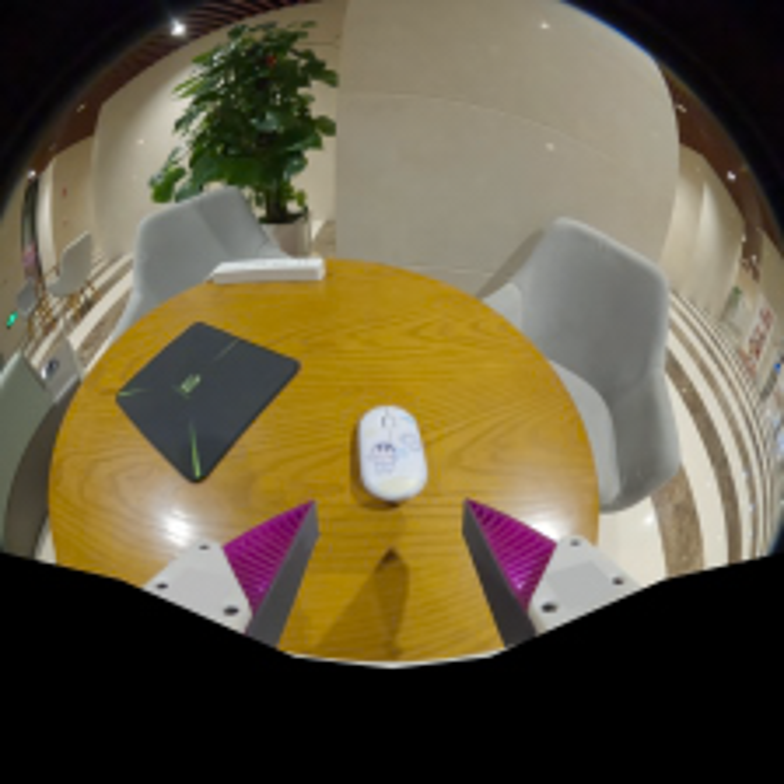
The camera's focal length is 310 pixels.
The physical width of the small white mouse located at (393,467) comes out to 5.4 centimeters.
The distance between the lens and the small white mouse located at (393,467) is 26.1 centimeters.
